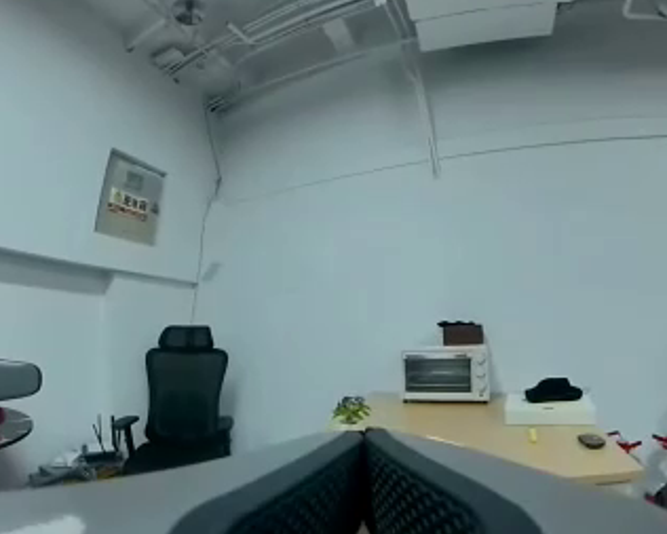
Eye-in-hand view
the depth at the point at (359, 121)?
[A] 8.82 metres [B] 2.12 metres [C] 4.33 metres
[B] 2.12 metres
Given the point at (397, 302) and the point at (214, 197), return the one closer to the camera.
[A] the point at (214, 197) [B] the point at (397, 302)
[B] the point at (397, 302)
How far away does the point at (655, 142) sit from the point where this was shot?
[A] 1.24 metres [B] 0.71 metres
[A] 1.24 metres
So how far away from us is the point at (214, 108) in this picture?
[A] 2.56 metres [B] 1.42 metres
[A] 2.56 metres
